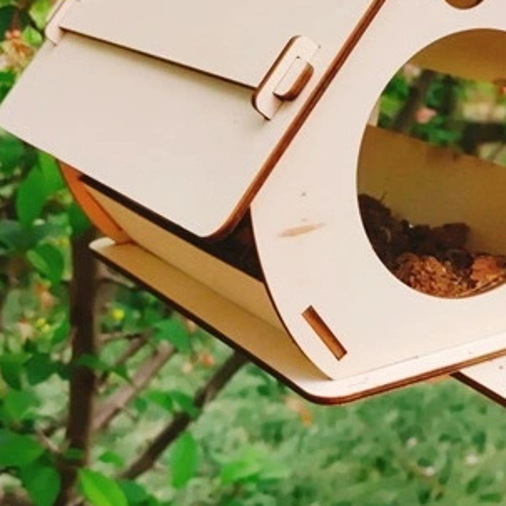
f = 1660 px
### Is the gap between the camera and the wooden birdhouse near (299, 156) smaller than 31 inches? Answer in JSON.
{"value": true}

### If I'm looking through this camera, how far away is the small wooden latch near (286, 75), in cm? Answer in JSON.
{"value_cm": 46.9}

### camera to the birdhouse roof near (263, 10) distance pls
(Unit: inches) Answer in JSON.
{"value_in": 19.9}

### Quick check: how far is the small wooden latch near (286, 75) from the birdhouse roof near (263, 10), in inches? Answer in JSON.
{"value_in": 1.7}

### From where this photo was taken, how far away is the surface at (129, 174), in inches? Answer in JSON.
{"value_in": 20.1}

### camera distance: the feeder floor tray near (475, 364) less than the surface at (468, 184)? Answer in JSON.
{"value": true}

